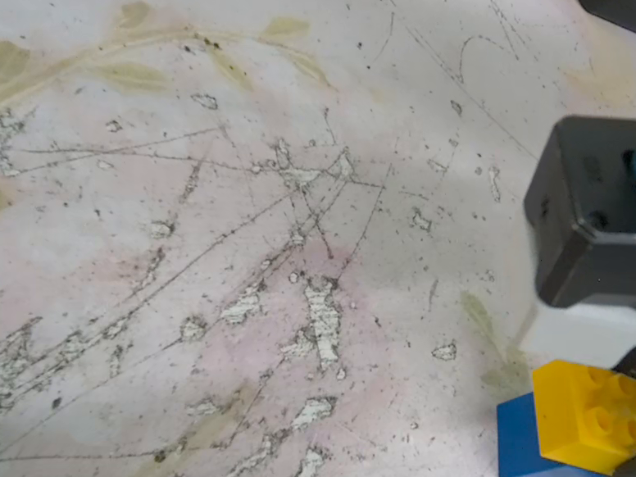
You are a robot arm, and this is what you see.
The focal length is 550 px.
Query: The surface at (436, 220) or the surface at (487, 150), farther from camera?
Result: surface at (487, 150)
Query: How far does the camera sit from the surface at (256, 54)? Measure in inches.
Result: 10.6
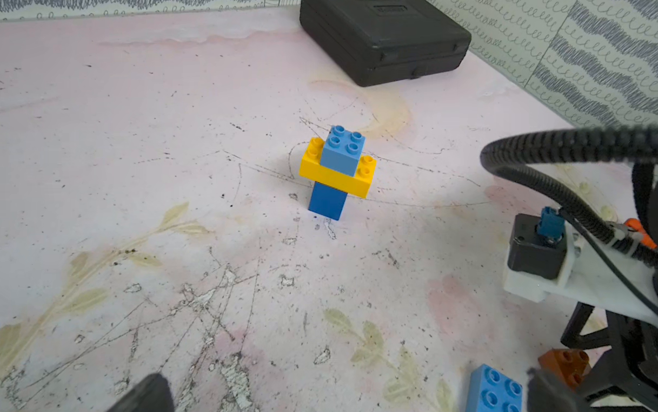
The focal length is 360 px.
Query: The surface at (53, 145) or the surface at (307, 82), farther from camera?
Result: surface at (307, 82)
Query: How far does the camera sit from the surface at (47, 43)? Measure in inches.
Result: 16.9
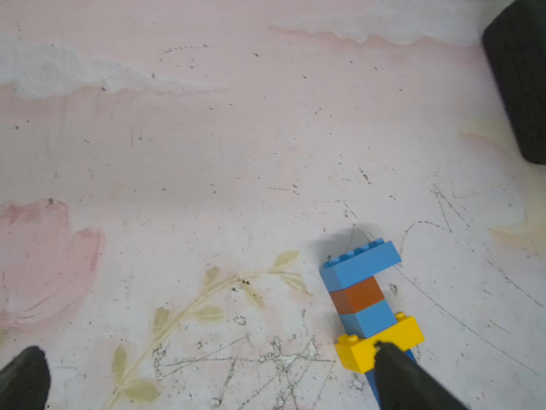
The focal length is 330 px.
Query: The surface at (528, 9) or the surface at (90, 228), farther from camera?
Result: surface at (528, 9)
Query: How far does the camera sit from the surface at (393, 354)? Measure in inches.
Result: 3.9
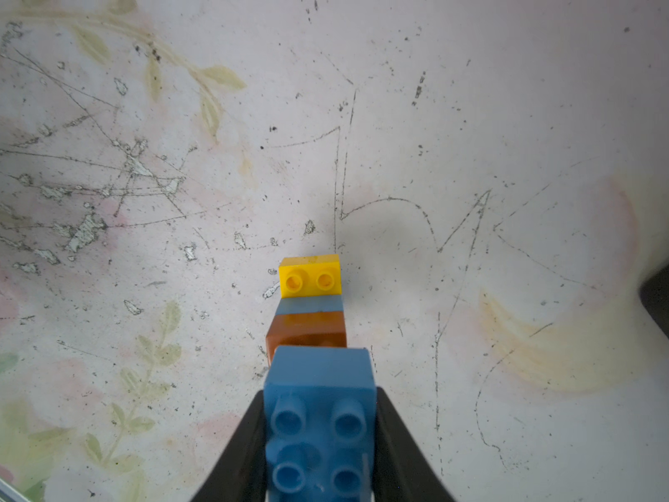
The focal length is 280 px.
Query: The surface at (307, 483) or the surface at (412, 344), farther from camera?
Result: surface at (412, 344)
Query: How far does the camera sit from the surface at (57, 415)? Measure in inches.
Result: 8.7
